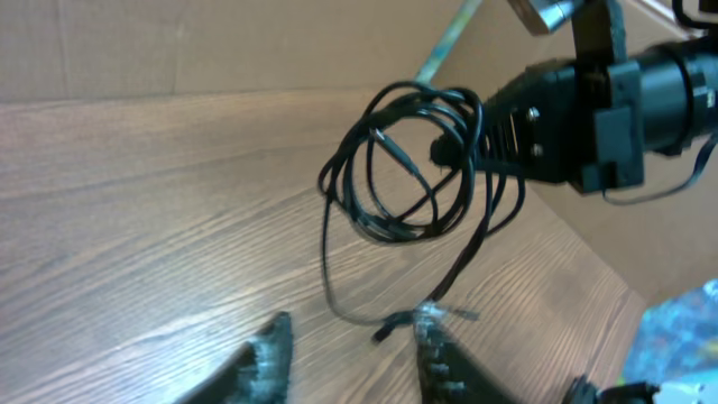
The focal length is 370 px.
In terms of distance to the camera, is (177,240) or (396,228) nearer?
(396,228)

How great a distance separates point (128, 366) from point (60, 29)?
0.42m

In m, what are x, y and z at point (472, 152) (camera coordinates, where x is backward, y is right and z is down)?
(-0.225, 0.070, -0.031)

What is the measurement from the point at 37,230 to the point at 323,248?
13.22 inches

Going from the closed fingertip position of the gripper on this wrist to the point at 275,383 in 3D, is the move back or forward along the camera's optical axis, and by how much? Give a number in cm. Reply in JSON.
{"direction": "back", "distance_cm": 1.9}

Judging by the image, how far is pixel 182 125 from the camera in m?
0.58

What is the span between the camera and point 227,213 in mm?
512

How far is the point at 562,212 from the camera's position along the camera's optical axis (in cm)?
93.2

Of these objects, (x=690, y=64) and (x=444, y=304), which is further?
(x=444, y=304)

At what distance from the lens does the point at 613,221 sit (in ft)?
2.82

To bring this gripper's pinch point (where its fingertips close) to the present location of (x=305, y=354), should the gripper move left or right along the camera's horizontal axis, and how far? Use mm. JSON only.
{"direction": "left", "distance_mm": 64}

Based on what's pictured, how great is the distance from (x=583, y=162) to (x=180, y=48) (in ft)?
1.94

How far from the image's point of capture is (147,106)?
0.58 metres

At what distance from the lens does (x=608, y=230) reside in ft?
2.86

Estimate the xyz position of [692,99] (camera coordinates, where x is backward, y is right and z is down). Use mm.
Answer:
(-188, 173, -54)

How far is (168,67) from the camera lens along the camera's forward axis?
0.58m

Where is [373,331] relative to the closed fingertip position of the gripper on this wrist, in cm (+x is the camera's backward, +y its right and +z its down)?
(-39.3, 1.8, 13.9)

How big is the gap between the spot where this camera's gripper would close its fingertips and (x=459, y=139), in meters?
0.16

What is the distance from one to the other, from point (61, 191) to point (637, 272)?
3.642ft

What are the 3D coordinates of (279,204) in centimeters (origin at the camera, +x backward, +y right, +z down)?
(-56.4, -12.4, 0.3)

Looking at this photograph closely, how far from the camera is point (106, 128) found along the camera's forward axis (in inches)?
20.36

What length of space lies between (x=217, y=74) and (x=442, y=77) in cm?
68.2

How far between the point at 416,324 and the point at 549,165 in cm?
37.0

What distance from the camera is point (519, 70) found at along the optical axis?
925 millimetres

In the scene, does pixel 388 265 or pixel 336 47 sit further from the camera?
pixel 336 47

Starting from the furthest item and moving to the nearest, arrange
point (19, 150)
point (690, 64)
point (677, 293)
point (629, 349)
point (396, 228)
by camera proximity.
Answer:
point (677, 293) → point (629, 349) → point (19, 150) → point (396, 228) → point (690, 64)

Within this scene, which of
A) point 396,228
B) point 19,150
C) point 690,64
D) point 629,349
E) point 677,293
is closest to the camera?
point 690,64
